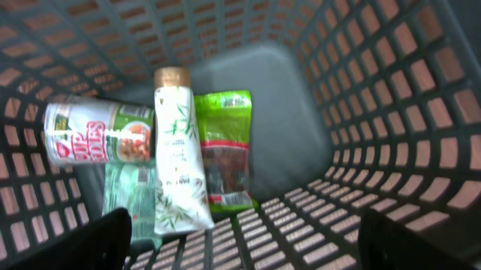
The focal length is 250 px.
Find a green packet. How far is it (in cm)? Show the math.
Pixel: (222, 108)
Endpoints: (222, 92), (235, 211)
Size in the image = √((235 − 222)² + (211 − 92)²) = 120 px
Physical size ≈ 17.2 cm
Depth = focal length × physical size / size in the image = 250 × 17.2 / 120 = 35.8 cm
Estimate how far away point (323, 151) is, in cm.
37.3
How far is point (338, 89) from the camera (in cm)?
31.3
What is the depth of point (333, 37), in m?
0.286
